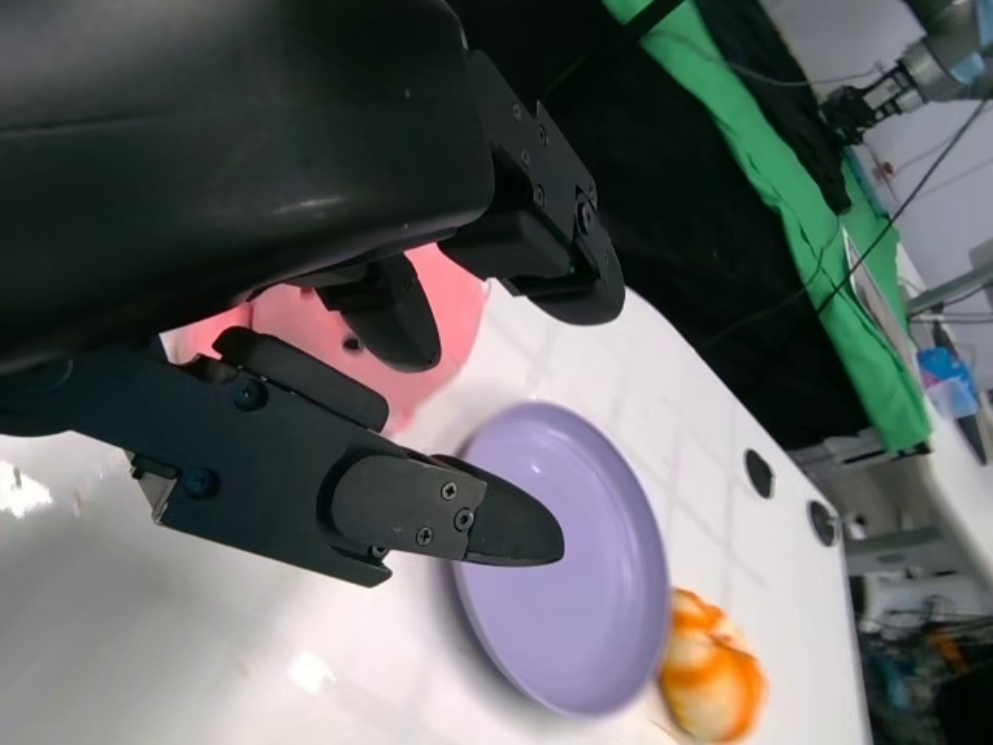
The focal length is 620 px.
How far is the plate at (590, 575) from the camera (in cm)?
41.3
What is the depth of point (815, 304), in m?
0.941
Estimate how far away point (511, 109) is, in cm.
11.6
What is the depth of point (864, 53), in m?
1.591
